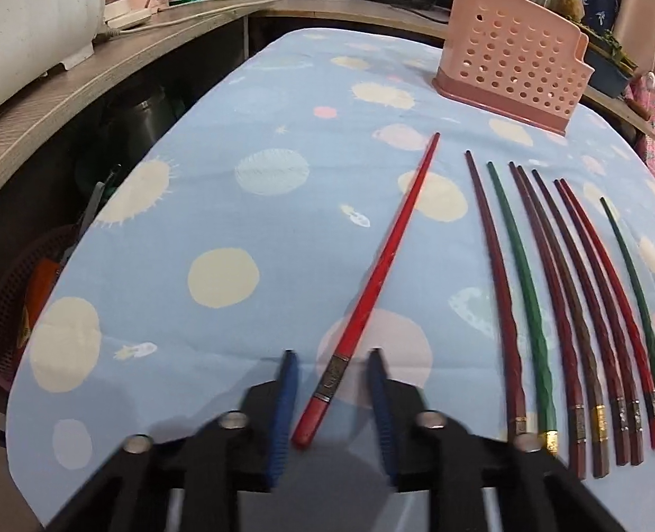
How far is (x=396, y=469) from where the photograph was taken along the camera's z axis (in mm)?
65

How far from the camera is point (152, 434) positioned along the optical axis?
0.334 feet

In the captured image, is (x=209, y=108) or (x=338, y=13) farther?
(x=338, y=13)

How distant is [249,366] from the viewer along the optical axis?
0.12 m

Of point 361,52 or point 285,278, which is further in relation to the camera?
point 361,52

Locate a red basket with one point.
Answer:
[14,322]

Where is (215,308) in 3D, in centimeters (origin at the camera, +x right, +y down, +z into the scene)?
(-5.0, 1.9, 13.8)

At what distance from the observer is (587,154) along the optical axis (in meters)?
0.29

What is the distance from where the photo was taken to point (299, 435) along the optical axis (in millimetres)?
108

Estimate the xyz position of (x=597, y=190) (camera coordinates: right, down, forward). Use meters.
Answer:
(0.275, -0.079, 0.241)

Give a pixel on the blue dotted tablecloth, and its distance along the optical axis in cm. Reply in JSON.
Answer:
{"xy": [225, 195], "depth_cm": 18.0}

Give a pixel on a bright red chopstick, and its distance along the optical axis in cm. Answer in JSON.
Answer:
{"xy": [379, 275], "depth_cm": 15.4}

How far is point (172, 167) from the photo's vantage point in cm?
19.5

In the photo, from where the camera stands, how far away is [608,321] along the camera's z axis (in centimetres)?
15.1

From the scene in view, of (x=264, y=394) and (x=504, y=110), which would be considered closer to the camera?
(x=264, y=394)

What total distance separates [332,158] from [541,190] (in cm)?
17.2

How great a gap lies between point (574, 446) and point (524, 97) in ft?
1.15

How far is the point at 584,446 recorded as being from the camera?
0.10 metres

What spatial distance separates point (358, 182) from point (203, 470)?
17.4cm

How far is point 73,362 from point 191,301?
6.9cm
